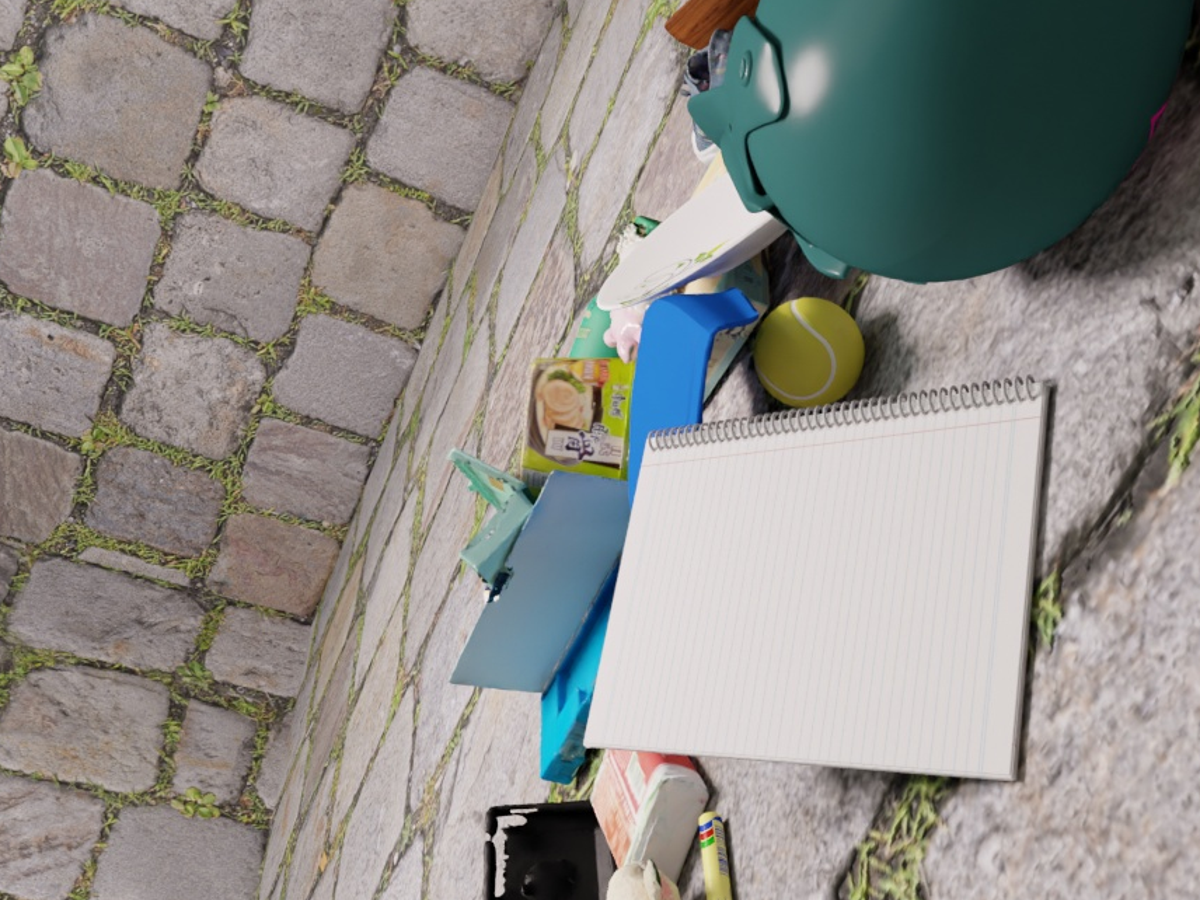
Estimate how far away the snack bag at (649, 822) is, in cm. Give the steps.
Opposite edges: (656, 752), (624, 865)
Real size ≈ 7.5 cm
Size in the image = √((656 - 624)² + (865 - 752)²) = 117 px
Focal length ≈ 1290 px
Distance = focal length × real size / size in the image = 1290 × 7.5 / 117 = 82.7 cm
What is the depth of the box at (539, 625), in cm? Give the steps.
Opposite edges: (609, 477), (543, 778)
Real size ≈ 23.2 cm
Size in the image = √((609 - 543)² + (778 - 477)²) = 308 px
Distance = focal length × real size / size in the image = 1290 × 23.2 / 308 = 97.2 cm
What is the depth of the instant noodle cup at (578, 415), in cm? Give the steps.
Opposite edges: (538, 359), (538, 489)
Real size ≈ 10.8 cm
Size in the image = 489 - 359 = 130 px
Distance = focal length × real size / size in the image = 1290 × 10.8 / 130 = 107.2 cm
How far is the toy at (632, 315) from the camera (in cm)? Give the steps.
Opposite edges: (639, 226), (619, 358)
Real size ≈ 10.7 cm
Size in the image = √((639 - 619)² + (358 - 226)²) = 134 px
Distance = focal length × real size / size in the image = 1290 × 10.7 / 134 = 103.0 cm
